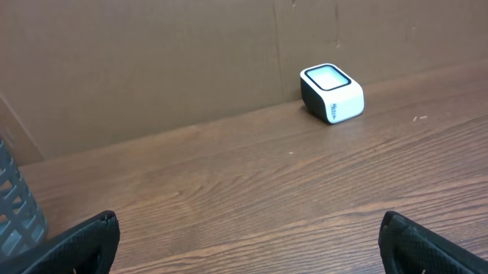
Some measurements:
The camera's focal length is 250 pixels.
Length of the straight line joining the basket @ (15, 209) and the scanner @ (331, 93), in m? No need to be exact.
Approx. 0.50m.

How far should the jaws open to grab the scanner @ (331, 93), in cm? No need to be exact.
Approx. 12cm.

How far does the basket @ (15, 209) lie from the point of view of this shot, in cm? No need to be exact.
Approx. 27cm.

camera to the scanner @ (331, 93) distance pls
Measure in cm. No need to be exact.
Approx. 48cm.

